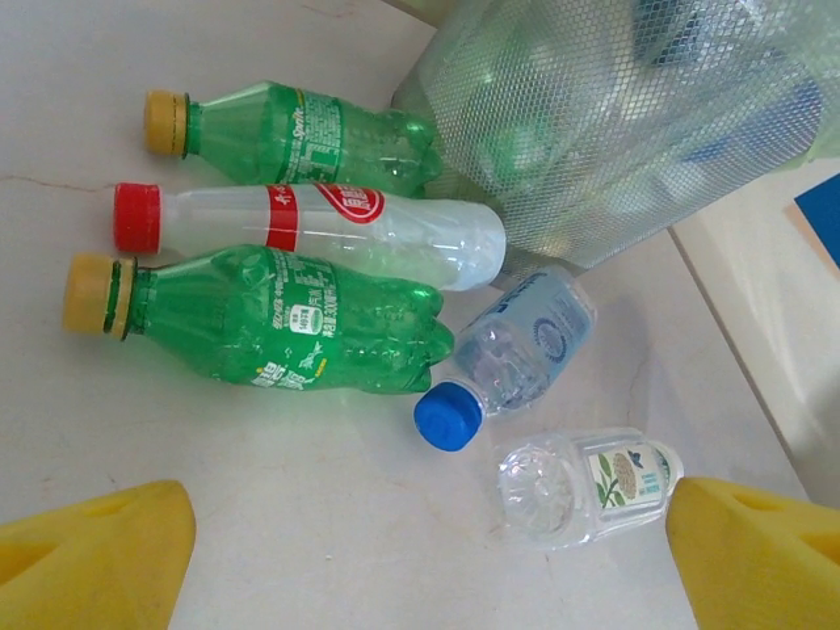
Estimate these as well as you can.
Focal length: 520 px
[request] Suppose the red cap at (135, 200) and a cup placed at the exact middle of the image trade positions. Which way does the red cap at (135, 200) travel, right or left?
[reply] right
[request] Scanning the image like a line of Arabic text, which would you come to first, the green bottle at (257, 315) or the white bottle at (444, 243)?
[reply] the white bottle
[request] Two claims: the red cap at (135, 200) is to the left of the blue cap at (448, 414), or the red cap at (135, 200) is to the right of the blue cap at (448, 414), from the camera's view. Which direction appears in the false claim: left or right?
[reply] right
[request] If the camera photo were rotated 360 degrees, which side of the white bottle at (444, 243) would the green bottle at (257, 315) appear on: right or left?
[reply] left
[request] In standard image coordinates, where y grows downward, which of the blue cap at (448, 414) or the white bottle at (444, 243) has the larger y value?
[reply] the blue cap
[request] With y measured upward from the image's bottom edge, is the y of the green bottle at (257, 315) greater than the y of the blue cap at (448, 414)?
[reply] yes
